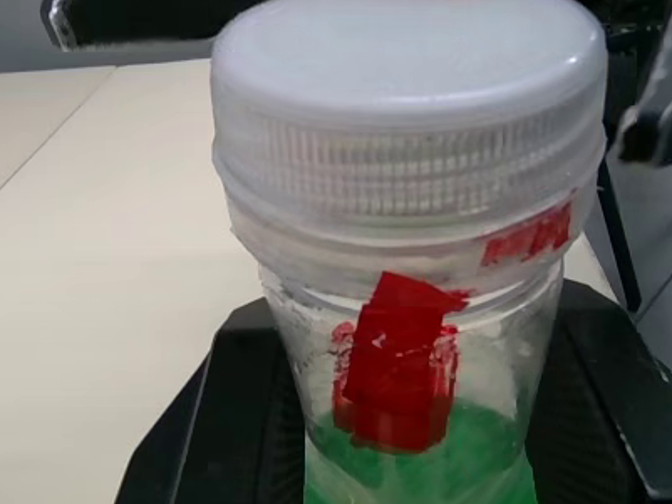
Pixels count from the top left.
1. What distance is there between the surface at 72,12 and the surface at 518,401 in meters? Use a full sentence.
In the real scene, the surface at 72,12 and the surface at 518,401 are separated by 0.065 meters, point to point.
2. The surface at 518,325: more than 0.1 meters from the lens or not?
no
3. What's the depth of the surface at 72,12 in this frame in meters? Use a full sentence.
The distance between the lens and the surface at 72,12 is 0.074 meters.
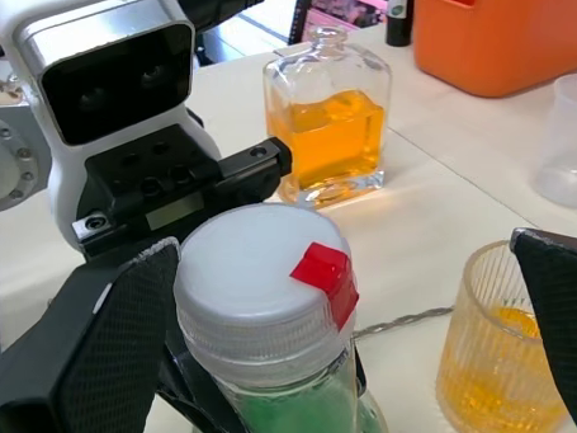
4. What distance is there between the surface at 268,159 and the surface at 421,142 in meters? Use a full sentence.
In the real scene, the surface at 268,159 and the surface at 421,142 are separated by 0.373 meters, point to point.
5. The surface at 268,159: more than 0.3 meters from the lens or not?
no
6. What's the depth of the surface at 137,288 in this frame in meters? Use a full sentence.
The distance between the lens and the surface at 137,288 is 0.082 meters.
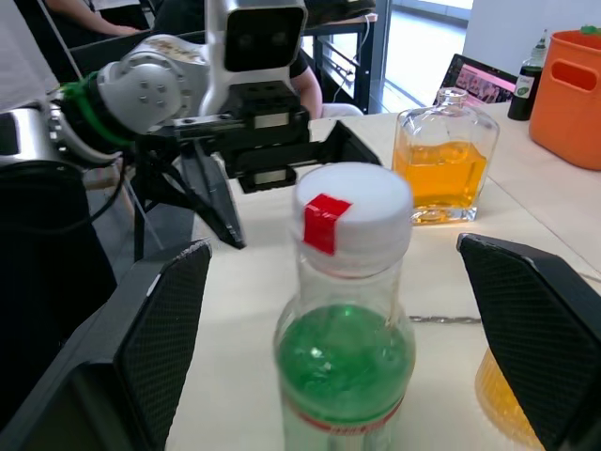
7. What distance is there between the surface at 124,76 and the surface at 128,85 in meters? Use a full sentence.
In the real scene, the surface at 124,76 and the surface at 128,85 are separated by 0.007 meters, point to point.
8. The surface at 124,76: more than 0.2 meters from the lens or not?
yes
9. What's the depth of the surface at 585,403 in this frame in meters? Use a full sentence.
The distance between the lens and the surface at 585,403 is 0.061 meters.
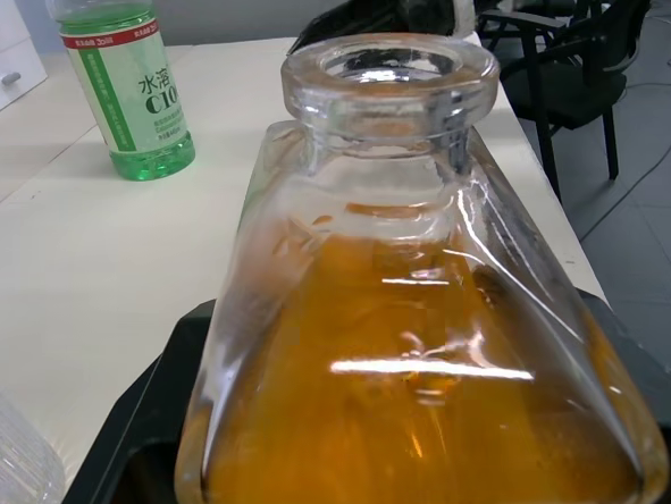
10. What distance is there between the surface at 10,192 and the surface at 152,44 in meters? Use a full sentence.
In the real scene, the surface at 10,192 and the surface at 152,44 are separated by 0.163 meters, point to point.
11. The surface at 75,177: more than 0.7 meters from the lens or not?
no
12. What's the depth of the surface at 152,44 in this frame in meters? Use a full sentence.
The distance between the lens and the surface at 152,44 is 0.297 meters.
